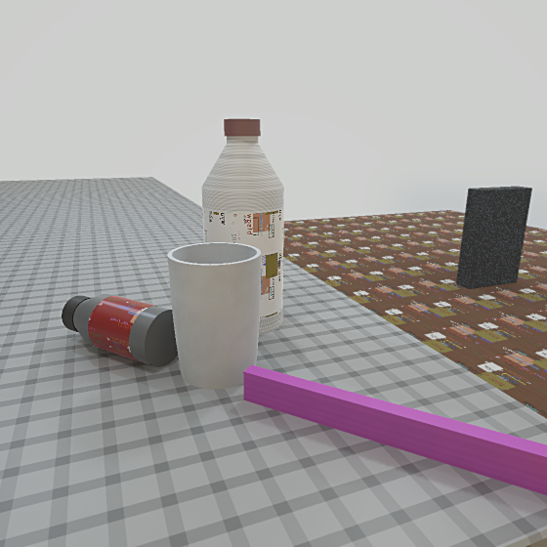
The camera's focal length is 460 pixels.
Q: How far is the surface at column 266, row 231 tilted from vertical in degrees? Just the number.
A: 0
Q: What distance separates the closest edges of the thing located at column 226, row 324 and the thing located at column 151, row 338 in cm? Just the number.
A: 0.7
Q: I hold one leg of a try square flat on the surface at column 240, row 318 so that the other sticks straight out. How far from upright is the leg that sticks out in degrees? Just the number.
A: 88
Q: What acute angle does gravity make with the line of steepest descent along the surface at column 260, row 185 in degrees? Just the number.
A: 31
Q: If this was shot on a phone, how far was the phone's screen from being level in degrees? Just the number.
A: 73
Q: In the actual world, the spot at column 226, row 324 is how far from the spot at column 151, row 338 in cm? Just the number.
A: 6.4
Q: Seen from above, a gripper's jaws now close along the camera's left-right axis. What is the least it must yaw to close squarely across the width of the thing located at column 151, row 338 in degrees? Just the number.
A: 60
